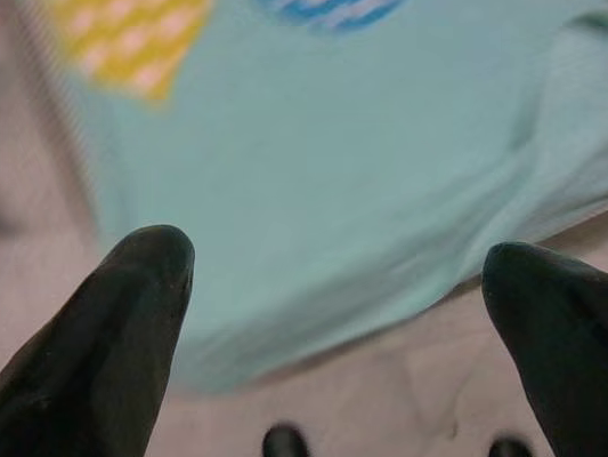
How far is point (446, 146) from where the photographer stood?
28.6cm

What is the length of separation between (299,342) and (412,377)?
0.46 m

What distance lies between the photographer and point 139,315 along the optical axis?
73 millimetres

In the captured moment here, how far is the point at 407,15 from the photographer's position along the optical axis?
0.30 m

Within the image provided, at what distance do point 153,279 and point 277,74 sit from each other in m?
0.24

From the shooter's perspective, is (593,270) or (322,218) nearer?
(593,270)

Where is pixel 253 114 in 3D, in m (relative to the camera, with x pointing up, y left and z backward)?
(0.071, 0.031, -0.292)

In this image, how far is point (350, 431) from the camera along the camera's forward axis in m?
0.66

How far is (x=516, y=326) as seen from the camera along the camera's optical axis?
0.297 feet

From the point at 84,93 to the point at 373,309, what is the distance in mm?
228

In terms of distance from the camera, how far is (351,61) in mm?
299

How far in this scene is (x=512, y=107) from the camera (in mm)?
289

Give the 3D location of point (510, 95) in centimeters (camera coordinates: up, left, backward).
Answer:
(8.5, -13.2, -29.2)

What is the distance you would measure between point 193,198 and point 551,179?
21.6 centimetres

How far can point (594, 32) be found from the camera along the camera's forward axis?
0.978 ft

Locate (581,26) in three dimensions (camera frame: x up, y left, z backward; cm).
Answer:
(13.3, -18.3, -30.1)

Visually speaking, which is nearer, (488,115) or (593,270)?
(593,270)

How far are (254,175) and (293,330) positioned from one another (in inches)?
3.80

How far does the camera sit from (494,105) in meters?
0.29

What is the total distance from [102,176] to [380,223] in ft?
0.58
